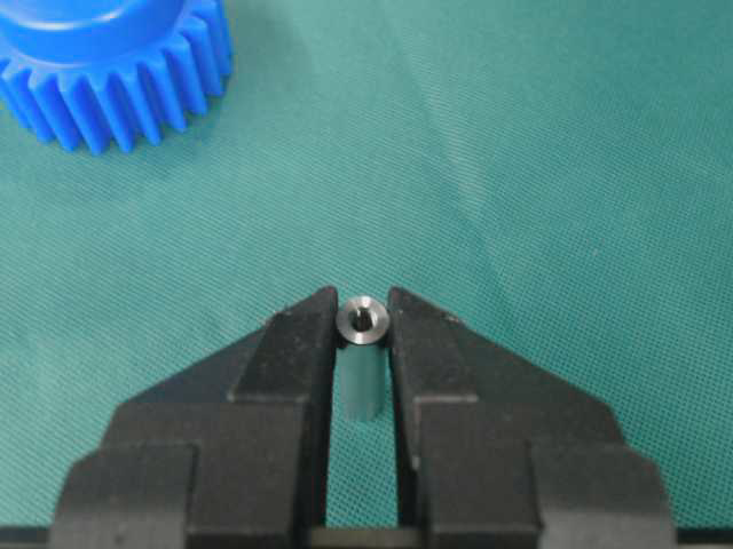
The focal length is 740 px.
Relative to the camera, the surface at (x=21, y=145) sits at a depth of 0.244 m.
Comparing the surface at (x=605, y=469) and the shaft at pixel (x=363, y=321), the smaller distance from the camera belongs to the surface at (x=605, y=469).
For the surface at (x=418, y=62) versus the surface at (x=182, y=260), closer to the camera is the surface at (x=182, y=260).
